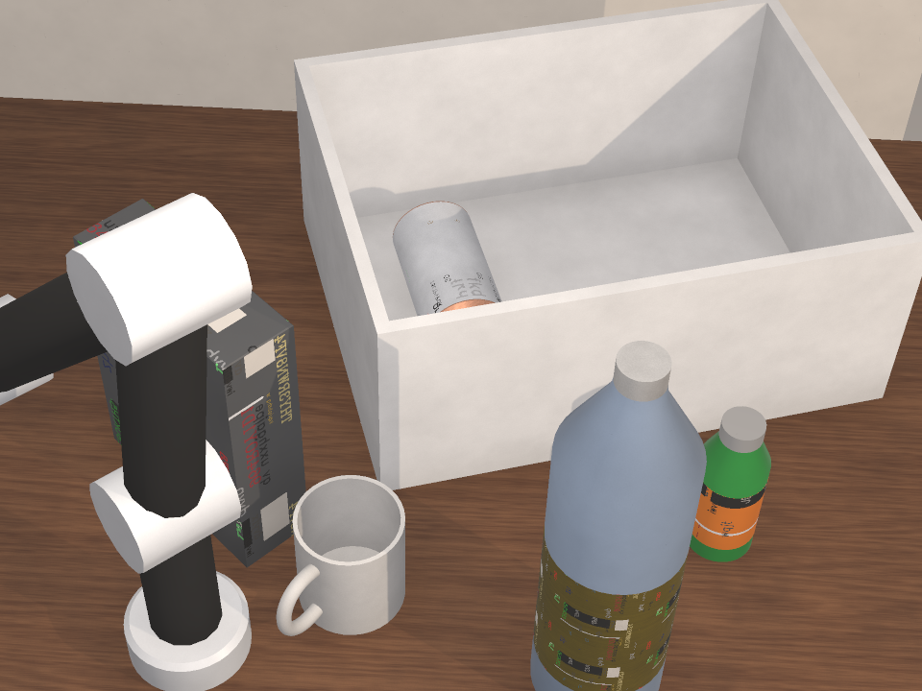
Estimate the distance between the camera and pixel 740,315. Give it in cm. Round it.
117
Estimate the distance between the camera and the mug near 346,535. Give it in cm. Round it.
116
Estimate the distance between the camera and pixel 732,258. Give it in cm. Round it.
138
Estimate the distance between the camera and the can near 443,259. Give it in cm. Round it.
128
Estimate the distance between the camera and pixel 175,627. Give it in cm. Round it.
106
Estimate the distance between the camera and pixel 345,489. Give it in cm. Round it.
112
What distance is the bottle near 732,487 from the camera at, in cm? Round it.
111
